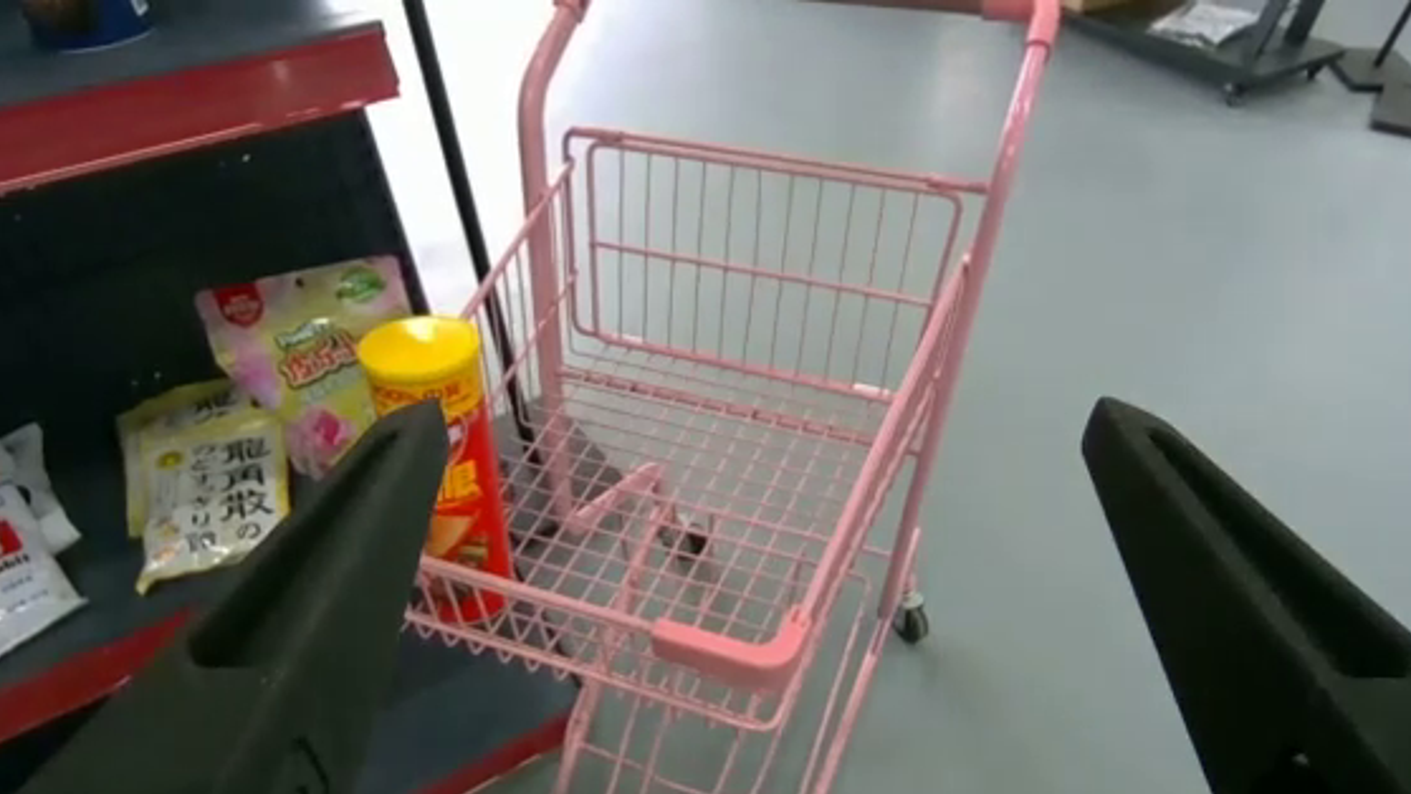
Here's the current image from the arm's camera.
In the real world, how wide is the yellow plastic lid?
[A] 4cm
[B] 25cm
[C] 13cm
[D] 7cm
D
